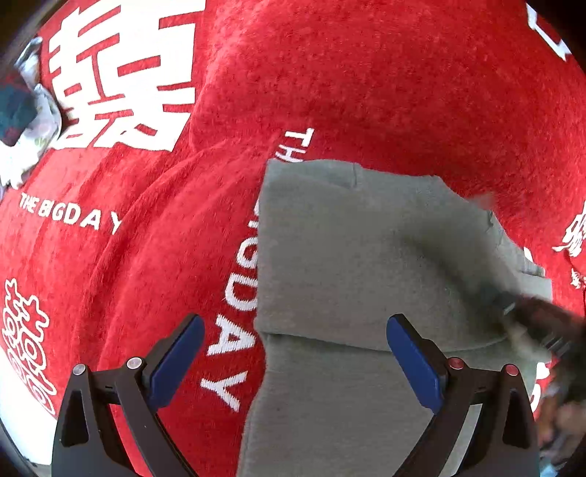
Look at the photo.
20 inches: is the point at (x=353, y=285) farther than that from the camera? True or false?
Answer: false
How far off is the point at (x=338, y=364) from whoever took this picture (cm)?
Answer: around 14 centimetres
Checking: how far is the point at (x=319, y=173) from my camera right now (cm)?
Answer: around 20 centimetres
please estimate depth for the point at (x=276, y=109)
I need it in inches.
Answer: around 8 inches
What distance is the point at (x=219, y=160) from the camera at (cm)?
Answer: around 22 centimetres
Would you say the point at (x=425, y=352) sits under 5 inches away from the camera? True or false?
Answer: true
